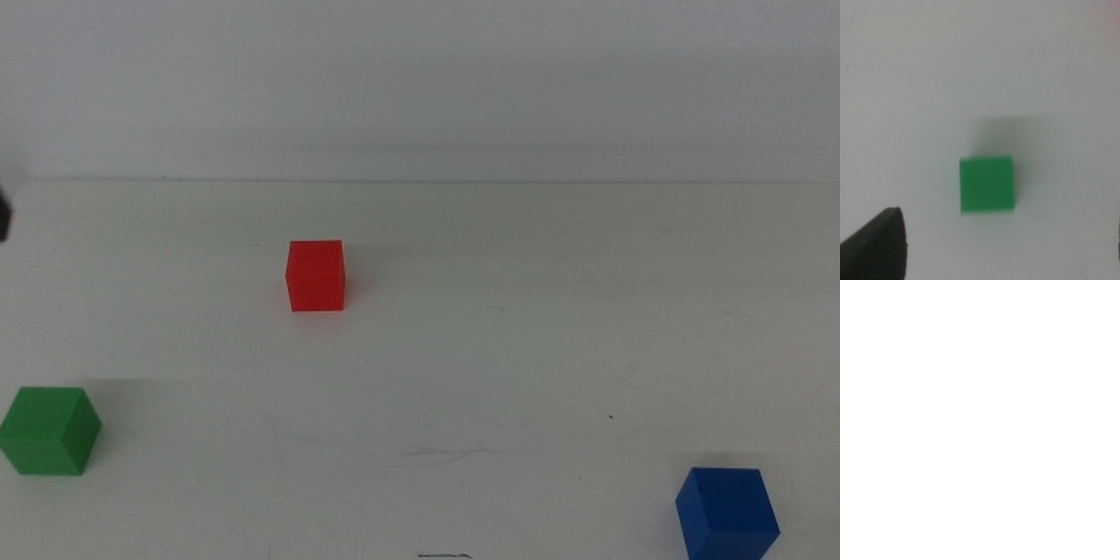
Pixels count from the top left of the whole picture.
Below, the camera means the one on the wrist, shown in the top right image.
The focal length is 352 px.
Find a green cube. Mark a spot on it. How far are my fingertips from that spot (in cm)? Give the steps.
Where the fingertips would meet: at (1015, 231), depth ~ 11.9 cm
Green cube: at (986, 184), depth ~ 32.2 cm
Forward = object depth - fingertip depth = 32.2 - 11.9 = 20.3 cm
Right of the fingertips ~ -2.0 cm
Down from the fingertips ~ 1.0 cm
Total distance = sqrt(forward**2 + right**2 + down**2) = sqrt(20.3**2 + (-2.0)**2 + 1.0**2) = 20.4 cm
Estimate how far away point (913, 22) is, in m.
0.41
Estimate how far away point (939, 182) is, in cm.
37.9
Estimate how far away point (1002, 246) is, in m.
0.36
